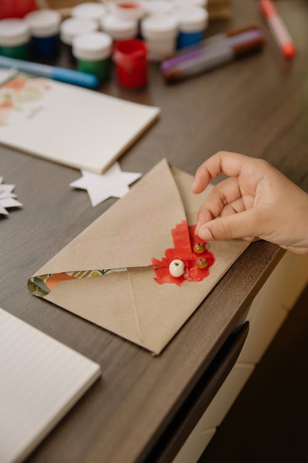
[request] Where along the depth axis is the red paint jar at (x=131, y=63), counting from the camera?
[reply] 60.3 cm.
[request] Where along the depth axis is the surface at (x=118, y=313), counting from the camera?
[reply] 45.2 cm.
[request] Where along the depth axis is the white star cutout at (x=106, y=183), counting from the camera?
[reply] 53.2 cm.
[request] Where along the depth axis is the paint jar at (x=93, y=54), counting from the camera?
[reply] 60.9 cm.
